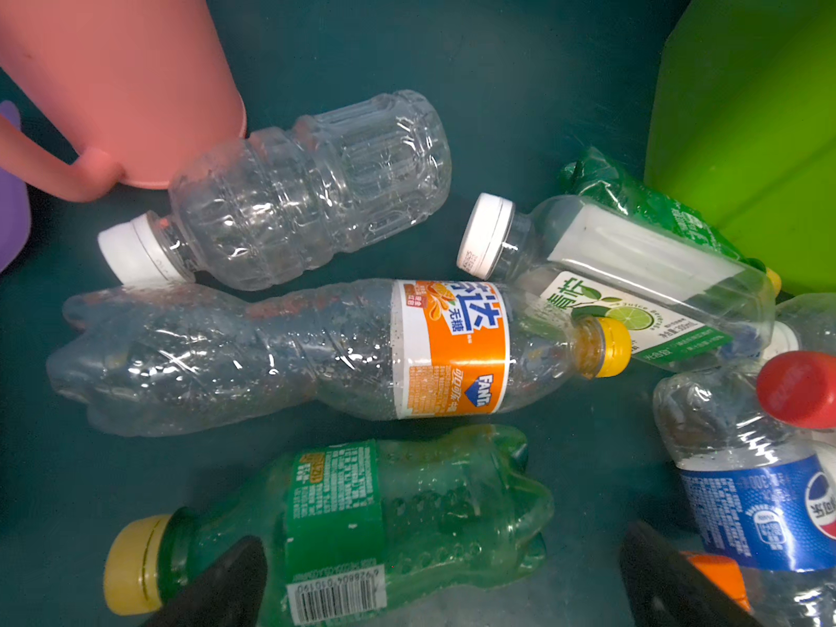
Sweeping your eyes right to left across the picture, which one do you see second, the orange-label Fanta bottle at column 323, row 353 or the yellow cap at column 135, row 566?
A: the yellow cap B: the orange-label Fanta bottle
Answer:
A
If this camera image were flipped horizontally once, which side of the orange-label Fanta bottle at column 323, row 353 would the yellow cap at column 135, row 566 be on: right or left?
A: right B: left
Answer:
A
